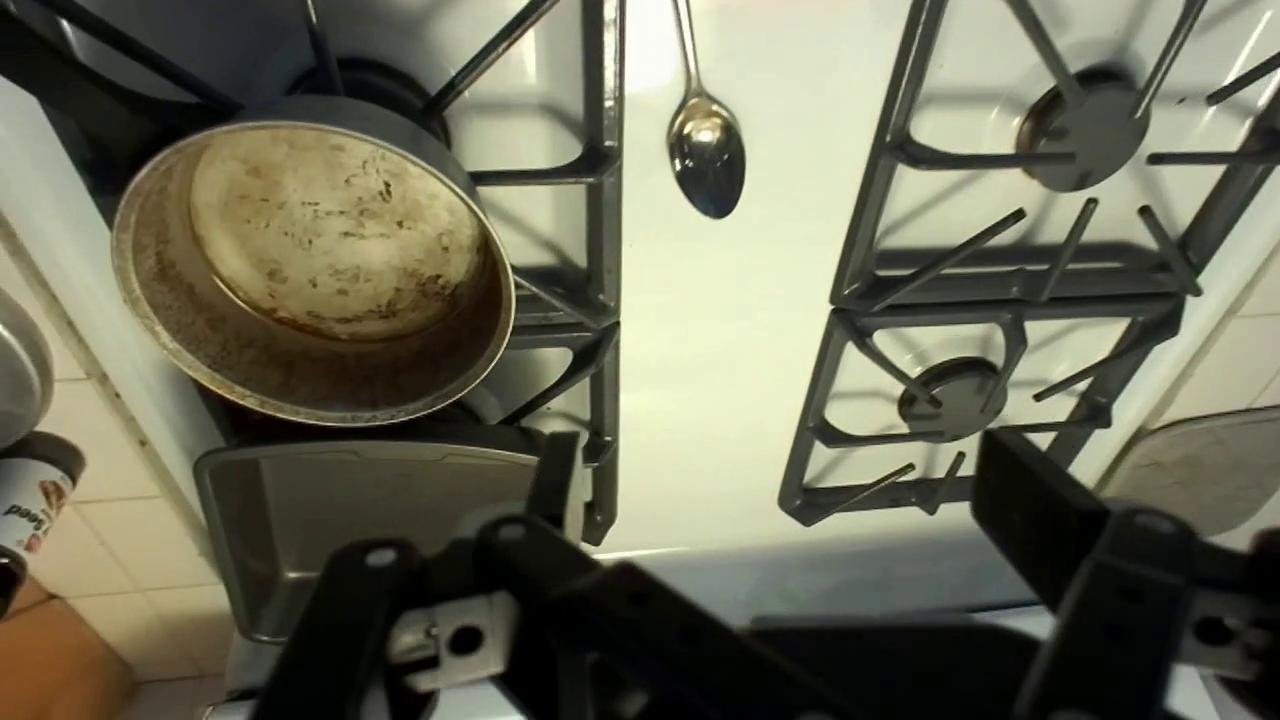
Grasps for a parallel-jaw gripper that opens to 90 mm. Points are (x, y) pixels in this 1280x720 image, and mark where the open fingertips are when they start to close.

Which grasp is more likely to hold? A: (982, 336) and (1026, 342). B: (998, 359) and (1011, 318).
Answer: A

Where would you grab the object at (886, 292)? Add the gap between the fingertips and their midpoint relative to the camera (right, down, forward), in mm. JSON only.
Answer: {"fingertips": [[949, 343], [984, 275]], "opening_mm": 59, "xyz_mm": [222, -38, 506]}

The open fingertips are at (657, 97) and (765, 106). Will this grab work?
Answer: No

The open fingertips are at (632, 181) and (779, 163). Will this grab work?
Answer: Yes

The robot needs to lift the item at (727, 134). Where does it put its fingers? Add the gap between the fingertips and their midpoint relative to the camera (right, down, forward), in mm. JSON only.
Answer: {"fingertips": [[660, 176], [752, 160]], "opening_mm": 51, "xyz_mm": [34, -107, 400]}

